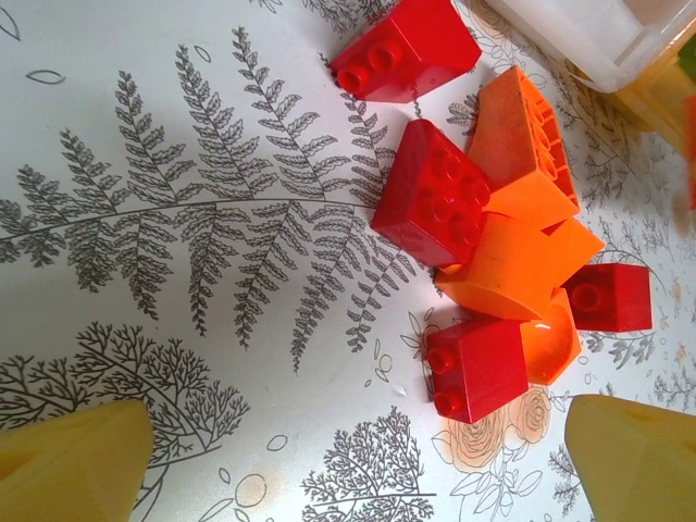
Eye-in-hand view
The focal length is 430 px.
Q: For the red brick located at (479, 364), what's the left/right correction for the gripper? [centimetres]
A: right: 4.4 centimetres
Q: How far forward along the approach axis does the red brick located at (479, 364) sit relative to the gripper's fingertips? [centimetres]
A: 5.2 centimetres
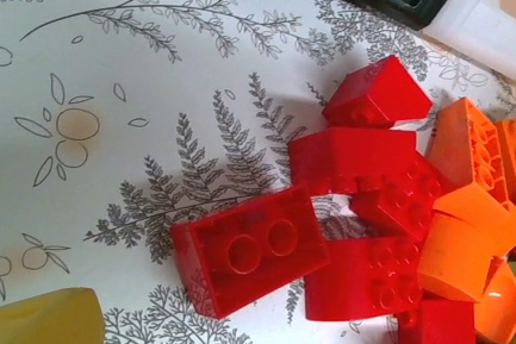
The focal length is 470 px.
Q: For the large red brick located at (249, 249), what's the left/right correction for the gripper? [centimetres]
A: left: 2.7 centimetres
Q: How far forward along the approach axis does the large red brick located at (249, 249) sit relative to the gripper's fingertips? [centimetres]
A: 5.6 centimetres
